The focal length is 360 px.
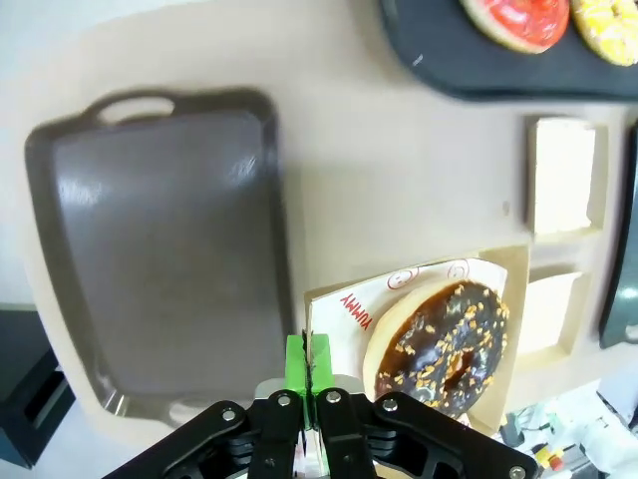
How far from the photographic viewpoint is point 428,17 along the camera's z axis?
1.015 feet

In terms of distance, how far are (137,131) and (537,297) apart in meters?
0.529

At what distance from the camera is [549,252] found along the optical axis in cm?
40.7

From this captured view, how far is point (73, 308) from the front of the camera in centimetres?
36.4

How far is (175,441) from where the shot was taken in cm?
8.0

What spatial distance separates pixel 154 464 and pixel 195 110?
1.032ft

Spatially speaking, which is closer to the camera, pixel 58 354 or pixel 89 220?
pixel 89 220

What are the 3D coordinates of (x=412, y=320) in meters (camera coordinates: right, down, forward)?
(0.041, 0.034, 0.152)

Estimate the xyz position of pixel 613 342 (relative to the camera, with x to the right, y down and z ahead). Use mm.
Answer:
(508, 170, 453)

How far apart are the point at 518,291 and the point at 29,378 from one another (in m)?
1.269

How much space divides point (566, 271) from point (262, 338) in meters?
0.417

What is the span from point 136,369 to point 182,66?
366 mm

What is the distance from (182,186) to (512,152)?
361 mm

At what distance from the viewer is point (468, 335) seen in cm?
16.4

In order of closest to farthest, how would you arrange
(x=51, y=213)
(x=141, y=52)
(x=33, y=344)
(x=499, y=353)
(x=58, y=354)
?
(x=499, y=353), (x=141, y=52), (x=51, y=213), (x=58, y=354), (x=33, y=344)

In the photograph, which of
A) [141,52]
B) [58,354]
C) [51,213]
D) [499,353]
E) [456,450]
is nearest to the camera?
[456,450]

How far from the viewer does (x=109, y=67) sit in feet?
0.982

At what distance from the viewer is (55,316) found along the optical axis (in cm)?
38.2

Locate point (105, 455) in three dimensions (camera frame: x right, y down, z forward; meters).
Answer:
(-1.205, 1.197, 1.538)

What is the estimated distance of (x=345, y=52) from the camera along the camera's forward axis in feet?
1.043

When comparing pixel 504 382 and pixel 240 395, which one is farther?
pixel 240 395

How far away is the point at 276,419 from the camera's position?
9.3 centimetres
